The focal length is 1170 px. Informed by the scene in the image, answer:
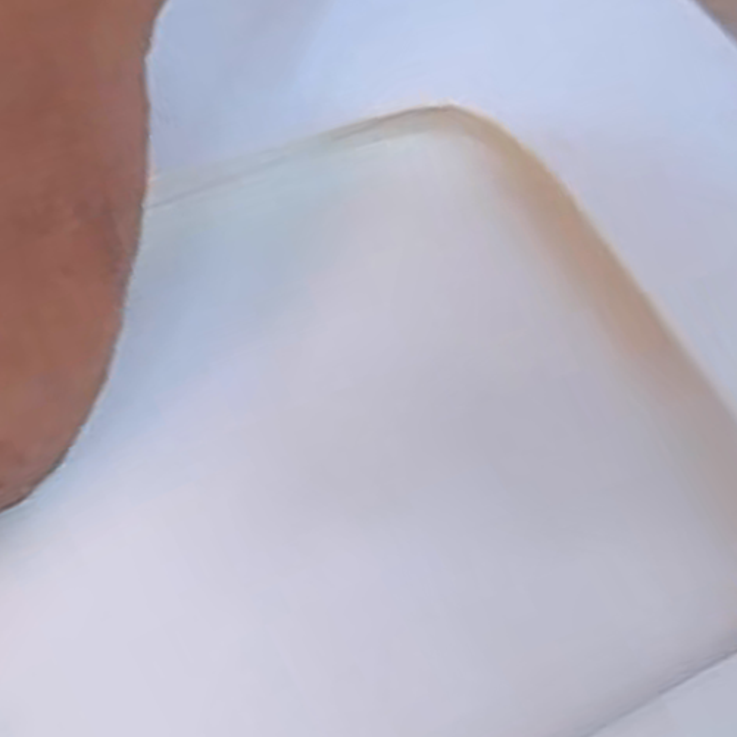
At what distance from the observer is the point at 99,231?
194mm

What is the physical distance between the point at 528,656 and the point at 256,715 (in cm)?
5.0

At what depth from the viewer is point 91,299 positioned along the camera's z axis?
0.631 feet

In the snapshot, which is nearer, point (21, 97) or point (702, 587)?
point (21, 97)

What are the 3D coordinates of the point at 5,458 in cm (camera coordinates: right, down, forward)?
(-5.9, 1.4, 19.8)

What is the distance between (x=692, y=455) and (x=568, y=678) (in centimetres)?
4.7

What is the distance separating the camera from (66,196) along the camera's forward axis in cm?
18.6

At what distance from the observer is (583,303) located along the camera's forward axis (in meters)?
0.240

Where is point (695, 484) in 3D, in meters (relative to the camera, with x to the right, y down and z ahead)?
(0.062, 0.022, 0.220)

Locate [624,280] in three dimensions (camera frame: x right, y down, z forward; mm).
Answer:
(53, -18, 239)

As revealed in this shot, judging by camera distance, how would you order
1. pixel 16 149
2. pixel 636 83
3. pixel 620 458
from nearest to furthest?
1. pixel 16 149
2. pixel 620 458
3. pixel 636 83

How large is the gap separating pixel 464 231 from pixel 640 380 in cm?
5.1

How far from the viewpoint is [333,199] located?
0.258 meters

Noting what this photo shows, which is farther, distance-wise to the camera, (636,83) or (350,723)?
(636,83)

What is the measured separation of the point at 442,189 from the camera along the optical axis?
256 millimetres

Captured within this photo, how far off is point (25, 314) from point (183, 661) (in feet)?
0.245

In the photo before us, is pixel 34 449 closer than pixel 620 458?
Yes

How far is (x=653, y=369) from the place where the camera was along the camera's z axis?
9.07 inches

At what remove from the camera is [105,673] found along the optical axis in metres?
0.218

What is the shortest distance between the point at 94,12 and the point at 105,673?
0.378 feet

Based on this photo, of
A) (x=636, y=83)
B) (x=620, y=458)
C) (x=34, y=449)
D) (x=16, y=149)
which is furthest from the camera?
(x=636, y=83)

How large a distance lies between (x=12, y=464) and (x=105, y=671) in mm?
43

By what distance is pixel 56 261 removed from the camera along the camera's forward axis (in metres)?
0.186
